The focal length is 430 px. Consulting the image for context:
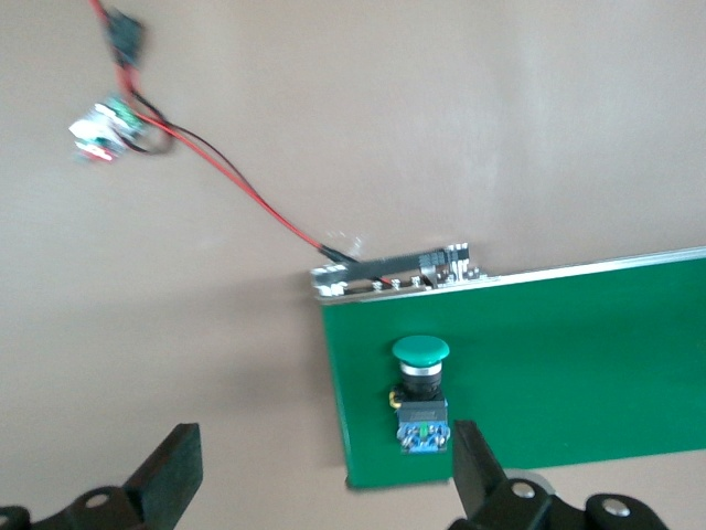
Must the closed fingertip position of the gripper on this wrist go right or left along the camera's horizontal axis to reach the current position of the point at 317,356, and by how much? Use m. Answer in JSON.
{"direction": "left", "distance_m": 0.026}

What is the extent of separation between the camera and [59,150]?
0.367m

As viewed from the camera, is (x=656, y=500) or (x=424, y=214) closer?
(x=424, y=214)

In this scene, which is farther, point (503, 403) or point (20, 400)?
point (20, 400)

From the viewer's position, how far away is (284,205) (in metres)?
0.370

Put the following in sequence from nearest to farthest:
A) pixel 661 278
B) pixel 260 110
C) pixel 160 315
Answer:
pixel 661 278, pixel 260 110, pixel 160 315

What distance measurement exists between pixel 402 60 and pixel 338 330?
0.739 feet

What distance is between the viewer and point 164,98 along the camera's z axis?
359mm

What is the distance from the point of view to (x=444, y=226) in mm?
369

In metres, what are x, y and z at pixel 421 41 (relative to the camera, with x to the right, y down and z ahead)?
(0.053, -0.186, 0.347)

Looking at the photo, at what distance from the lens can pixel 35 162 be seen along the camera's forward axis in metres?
0.369

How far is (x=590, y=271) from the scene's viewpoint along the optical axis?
30.6cm

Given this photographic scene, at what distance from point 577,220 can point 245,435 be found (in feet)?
1.176

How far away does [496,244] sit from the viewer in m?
0.370

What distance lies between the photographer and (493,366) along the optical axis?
1.034ft

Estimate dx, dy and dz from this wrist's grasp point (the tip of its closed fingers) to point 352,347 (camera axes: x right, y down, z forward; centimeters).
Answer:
(0.7, -0.5, 15.5)

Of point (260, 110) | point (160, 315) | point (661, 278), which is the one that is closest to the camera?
point (661, 278)

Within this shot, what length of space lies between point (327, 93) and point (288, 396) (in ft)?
0.890

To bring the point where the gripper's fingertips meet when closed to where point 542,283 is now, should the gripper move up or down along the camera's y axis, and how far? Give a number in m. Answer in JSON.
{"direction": "up", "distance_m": 0.053}

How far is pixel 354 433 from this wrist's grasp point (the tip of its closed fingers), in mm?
176

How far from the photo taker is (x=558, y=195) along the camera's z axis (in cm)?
36.3

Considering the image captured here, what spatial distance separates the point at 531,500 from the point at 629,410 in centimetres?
27.6

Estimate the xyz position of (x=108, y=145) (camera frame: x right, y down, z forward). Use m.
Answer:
(-0.210, -0.105, 0.359)

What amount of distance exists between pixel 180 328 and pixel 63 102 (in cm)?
21.7

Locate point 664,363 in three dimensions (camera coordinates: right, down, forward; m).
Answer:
(0.228, 0.069, 0.313)

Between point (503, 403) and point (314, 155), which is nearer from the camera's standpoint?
point (503, 403)

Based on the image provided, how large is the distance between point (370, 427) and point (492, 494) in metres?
0.230
